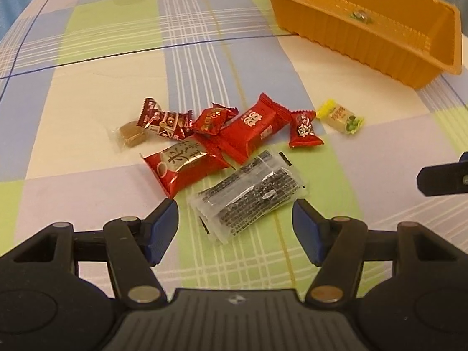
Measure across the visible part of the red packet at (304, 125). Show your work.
Actual span ~ 3.3 cm
Endpoints: (303, 110), (306, 146)
Span in pixels = sqrt((306 - 303)**2 + (146 - 110)**2) = 36 px
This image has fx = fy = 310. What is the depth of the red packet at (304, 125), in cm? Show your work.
Depth = focal length * actual span / span in pixels = 310 * 3.3 / 36 = 28.4 cm
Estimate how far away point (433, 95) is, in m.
0.339
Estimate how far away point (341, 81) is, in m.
0.346
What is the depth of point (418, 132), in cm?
29.7
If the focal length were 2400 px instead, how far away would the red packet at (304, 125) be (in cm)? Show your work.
Depth = focal length * actual span / span in pixels = 2400 * 3.3 / 36 = 220.0 cm
